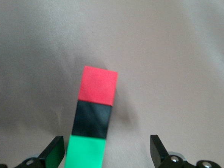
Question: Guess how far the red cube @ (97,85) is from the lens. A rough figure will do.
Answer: Approximately 6 inches.

